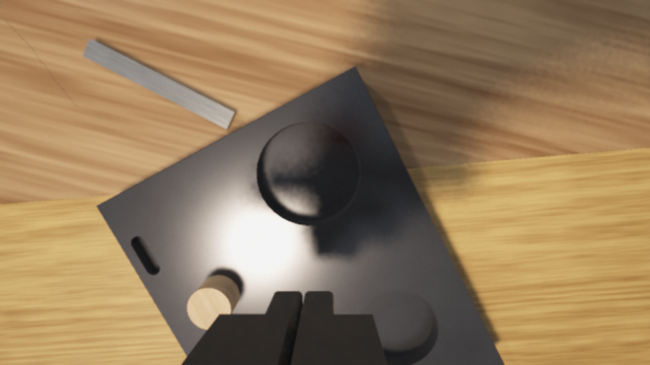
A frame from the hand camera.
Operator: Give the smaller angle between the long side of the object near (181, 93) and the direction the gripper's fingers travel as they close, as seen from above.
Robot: 27 degrees
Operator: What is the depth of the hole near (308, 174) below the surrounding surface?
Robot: 1 cm
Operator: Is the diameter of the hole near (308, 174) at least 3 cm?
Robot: yes
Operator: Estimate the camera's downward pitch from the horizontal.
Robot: 83 degrees
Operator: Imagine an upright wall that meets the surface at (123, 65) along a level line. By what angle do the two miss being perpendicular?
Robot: 0 degrees
